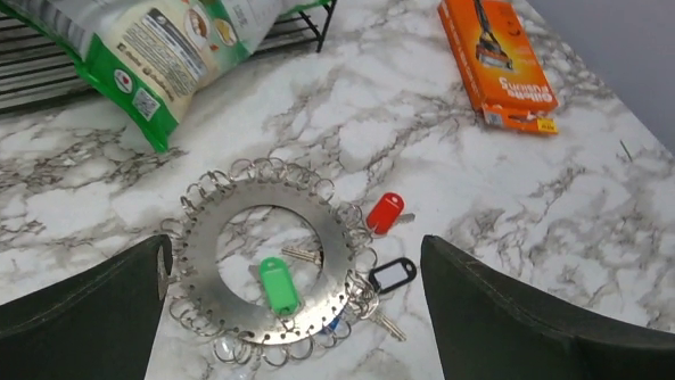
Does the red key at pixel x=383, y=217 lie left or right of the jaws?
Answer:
right
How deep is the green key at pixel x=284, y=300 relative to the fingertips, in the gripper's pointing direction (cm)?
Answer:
about 6.8 cm
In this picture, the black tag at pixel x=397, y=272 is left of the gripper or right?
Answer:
right
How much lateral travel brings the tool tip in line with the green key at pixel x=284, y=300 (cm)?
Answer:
left 1.6 cm
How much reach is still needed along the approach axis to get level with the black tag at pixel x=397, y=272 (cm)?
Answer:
about 10.8 cm
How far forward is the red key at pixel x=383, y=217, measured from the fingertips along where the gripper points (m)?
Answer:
about 0.149 m
